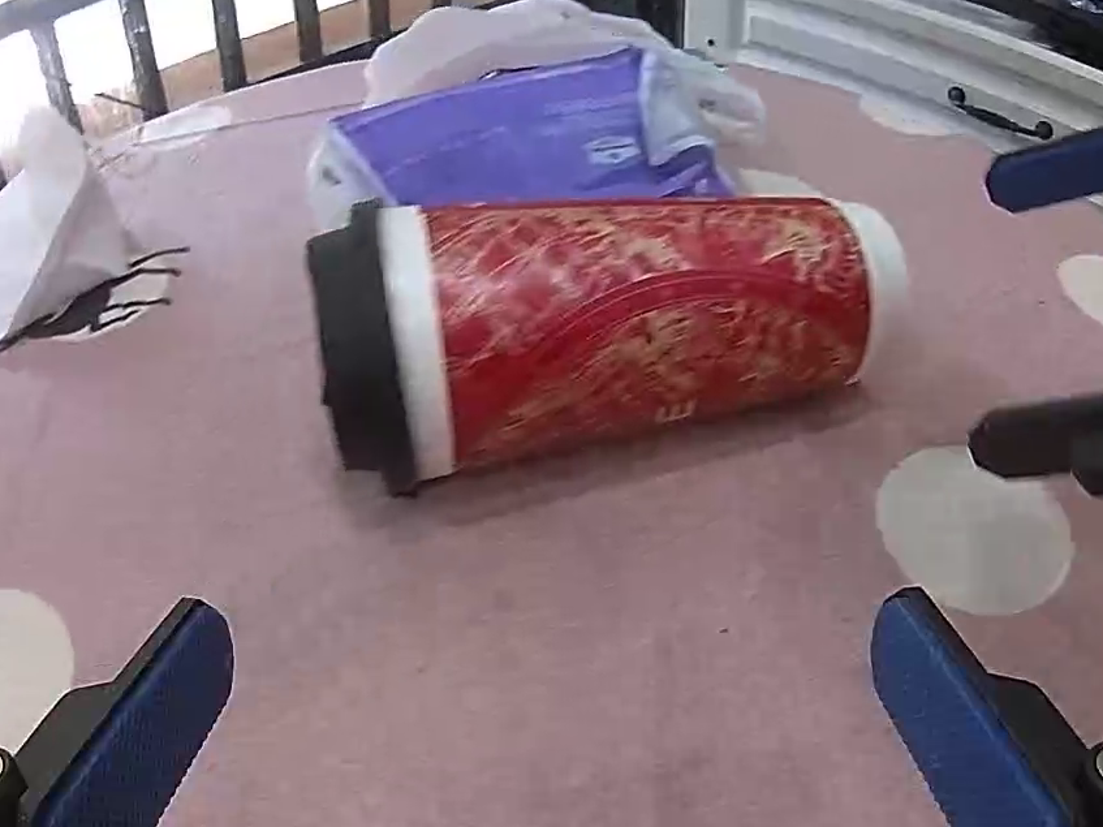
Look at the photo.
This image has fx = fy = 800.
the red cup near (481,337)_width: 6.7 centimetres.
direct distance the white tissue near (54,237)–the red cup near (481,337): 22.9 centimetres.
